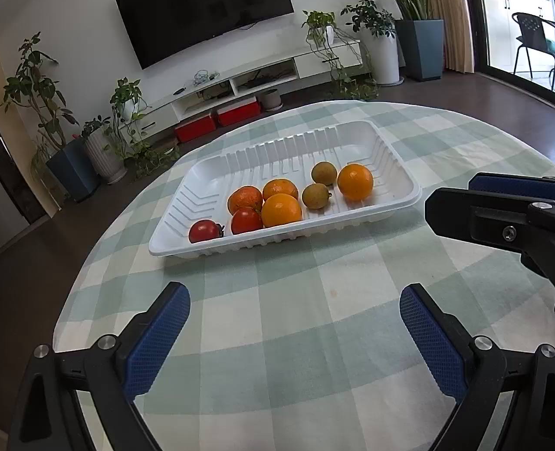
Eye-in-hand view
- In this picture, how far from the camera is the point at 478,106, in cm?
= 131.5
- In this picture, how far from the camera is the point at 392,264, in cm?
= 20.5
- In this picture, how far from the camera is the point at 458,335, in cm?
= 6.7
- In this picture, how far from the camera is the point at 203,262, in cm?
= 27.6
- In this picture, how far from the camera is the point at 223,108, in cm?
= 202.5
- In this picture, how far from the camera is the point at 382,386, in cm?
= 14.0
